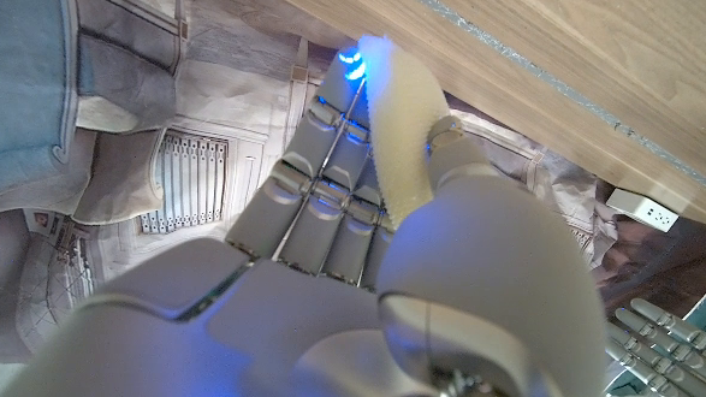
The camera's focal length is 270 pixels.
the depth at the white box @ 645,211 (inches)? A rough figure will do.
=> 25 in
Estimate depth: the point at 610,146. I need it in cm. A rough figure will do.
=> 41 cm
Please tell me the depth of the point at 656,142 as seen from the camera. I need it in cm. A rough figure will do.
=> 32 cm
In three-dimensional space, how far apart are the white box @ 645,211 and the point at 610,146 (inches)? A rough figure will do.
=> 16 in
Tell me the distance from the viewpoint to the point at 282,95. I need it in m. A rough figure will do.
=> 0.47 m
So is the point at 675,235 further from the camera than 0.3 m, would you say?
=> Yes
